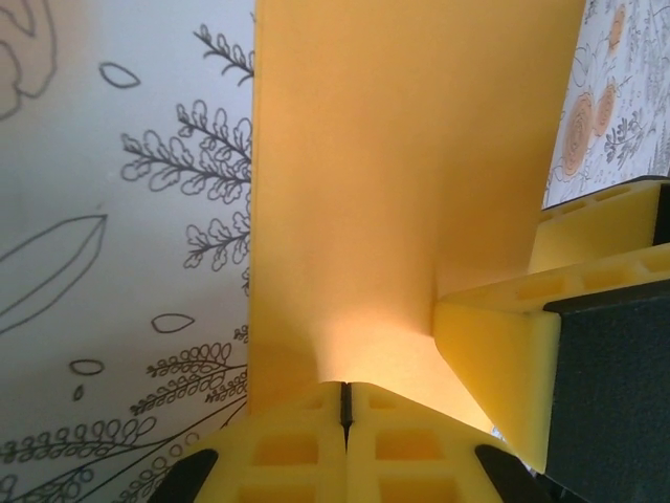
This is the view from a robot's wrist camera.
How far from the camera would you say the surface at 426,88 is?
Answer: Roughly 0.097 m.
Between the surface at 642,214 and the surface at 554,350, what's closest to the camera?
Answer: The surface at 554,350 is closer to the camera.
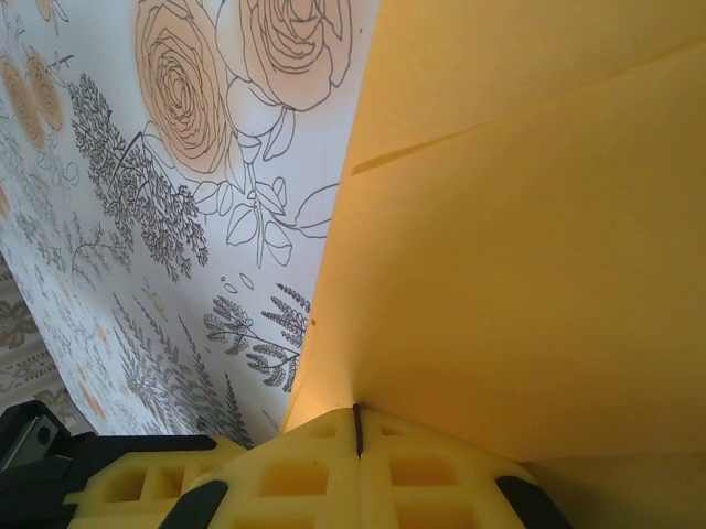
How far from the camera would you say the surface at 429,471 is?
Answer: Roughly 0.071 m.
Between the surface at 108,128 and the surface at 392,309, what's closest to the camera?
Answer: The surface at 392,309 is closer to the camera.
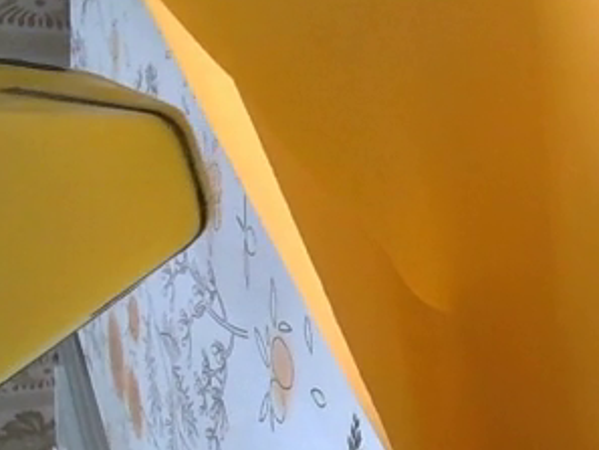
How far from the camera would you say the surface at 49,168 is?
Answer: Roughly 0.087 m.
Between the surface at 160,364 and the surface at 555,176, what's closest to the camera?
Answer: The surface at 555,176 is closer to the camera.
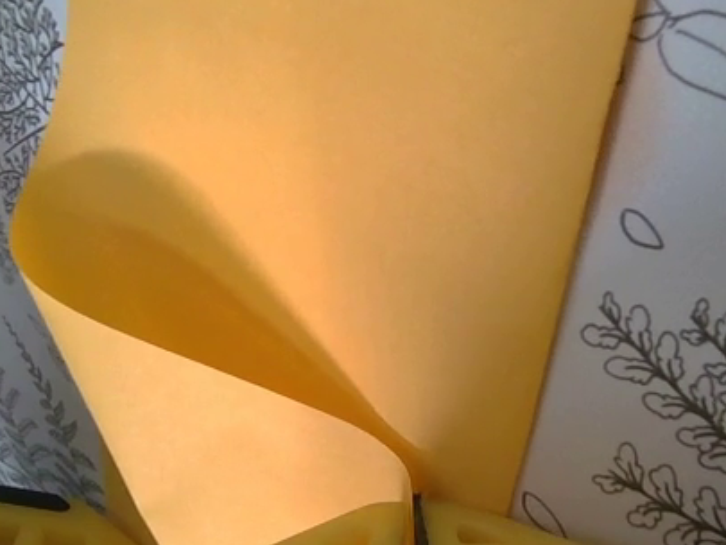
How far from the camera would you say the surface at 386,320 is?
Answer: Roughly 0.084 m.
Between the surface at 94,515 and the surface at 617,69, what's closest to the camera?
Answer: The surface at 617,69 is closer to the camera.
